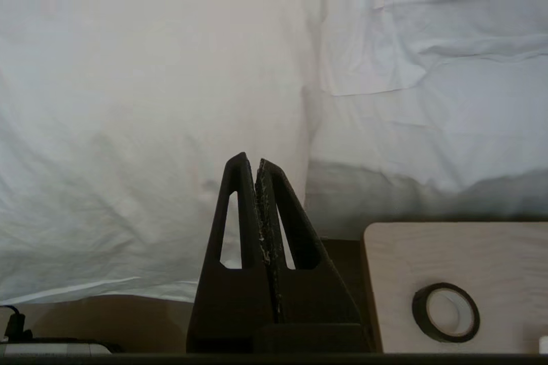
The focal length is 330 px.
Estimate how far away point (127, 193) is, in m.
0.30
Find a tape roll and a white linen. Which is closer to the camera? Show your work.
Tape roll: pixel (456, 331), depth ≈ 31.1 cm
White linen: pixel (111, 94), depth ≈ 28.3 cm
Comparison: 28.3 < 31.1
Closer to the camera: white linen
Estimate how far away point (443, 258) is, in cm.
35.5
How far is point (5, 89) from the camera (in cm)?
29.2
